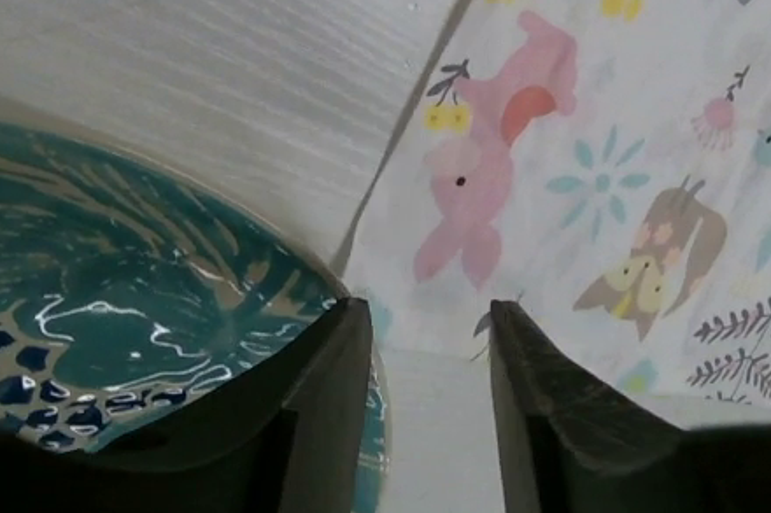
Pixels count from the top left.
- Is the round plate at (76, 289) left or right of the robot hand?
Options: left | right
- left
